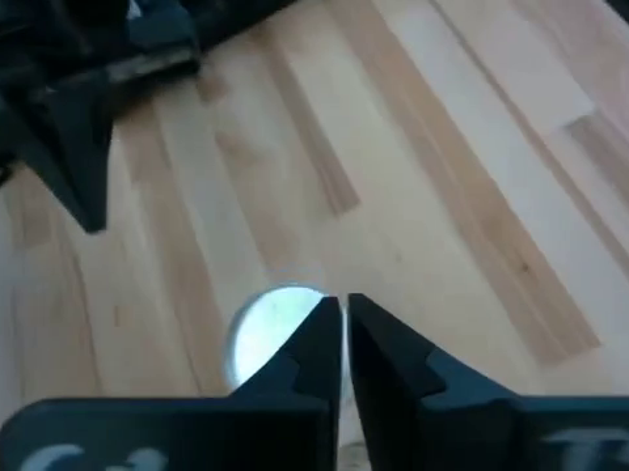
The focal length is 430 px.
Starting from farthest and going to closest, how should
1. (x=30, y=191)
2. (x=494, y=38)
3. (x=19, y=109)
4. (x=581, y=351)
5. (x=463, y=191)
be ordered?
(x=30, y=191), (x=494, y=38), (x=463, y=191), (x=581, y=351), (x=19, y=109)

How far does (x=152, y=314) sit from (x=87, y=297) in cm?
6.5

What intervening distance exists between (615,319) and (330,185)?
195 millimetres

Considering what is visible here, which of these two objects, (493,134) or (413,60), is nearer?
(493,134)

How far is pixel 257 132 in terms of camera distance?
13.45 inches

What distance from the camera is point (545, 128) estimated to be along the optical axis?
0.948 feet

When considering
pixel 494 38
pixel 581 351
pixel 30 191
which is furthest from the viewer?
pixel 30 191

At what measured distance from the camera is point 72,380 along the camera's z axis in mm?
320

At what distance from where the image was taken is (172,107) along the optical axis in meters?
0.370

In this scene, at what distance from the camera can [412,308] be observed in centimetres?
27.7

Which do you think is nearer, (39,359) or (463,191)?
(463,191)

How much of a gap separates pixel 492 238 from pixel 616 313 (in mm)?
80

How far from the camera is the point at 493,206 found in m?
0.283

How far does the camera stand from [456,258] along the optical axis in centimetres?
27.9

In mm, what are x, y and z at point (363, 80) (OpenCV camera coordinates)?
(38, -121, 332)

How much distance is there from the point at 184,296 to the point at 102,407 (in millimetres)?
296

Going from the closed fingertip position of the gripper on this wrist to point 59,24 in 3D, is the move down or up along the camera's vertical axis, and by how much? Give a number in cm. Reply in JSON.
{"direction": "up", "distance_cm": 12.5}

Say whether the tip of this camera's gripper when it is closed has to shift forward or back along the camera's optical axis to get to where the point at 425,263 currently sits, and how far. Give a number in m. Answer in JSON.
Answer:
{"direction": "forward", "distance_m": 0.173}

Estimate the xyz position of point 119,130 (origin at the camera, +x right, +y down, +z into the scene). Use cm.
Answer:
(-17.5, -9.5, 37.6)

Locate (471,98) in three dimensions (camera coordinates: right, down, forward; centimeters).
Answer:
(11.2, -9.8, 30.7)

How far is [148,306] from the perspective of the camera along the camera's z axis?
32.2cm

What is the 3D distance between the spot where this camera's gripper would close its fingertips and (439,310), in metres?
0.181

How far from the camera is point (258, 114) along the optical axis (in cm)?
34.7

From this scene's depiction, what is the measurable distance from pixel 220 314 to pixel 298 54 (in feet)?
0.725

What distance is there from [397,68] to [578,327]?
0.218 m

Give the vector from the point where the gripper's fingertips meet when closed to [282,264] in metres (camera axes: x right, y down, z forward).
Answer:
(-0.030, 0.001, 0.196)

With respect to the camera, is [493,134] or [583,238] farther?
[493,134]
